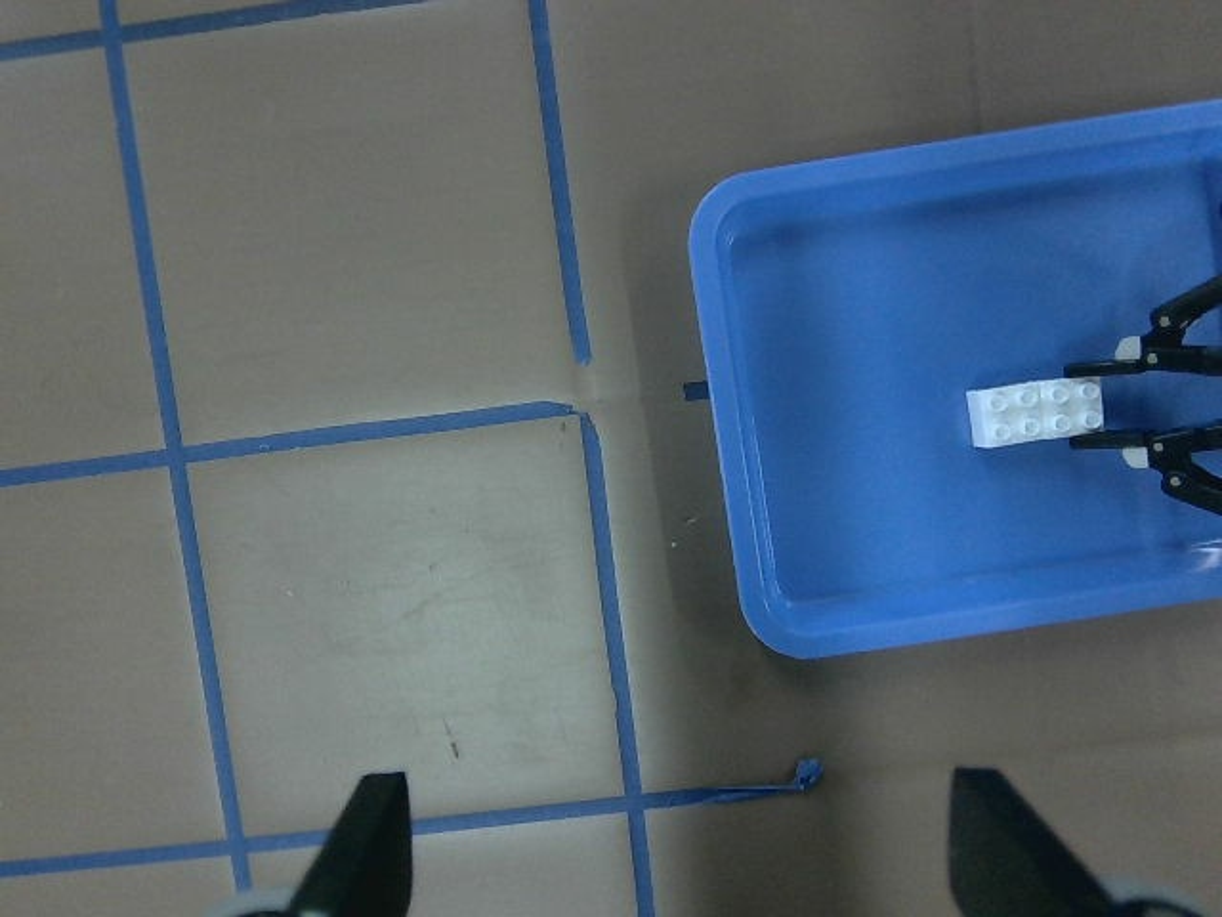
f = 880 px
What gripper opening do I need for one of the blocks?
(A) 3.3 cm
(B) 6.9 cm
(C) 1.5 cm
A
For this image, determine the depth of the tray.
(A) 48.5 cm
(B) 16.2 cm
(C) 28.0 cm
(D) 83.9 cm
A
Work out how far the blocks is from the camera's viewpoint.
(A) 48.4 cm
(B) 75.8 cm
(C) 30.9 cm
A
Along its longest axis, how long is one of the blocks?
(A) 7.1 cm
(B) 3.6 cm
A
